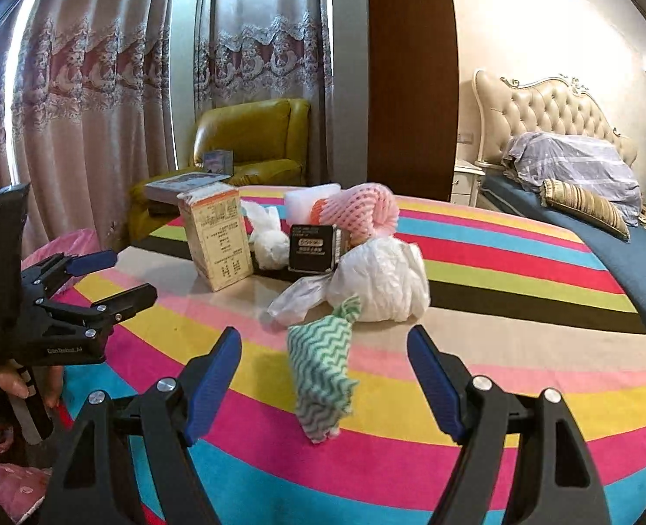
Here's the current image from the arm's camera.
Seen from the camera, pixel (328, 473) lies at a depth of 0.114 metres.
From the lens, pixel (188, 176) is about 1.263 metres away.
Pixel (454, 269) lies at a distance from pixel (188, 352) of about 0.284 metres.
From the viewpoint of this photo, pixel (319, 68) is 1.451 metres away.
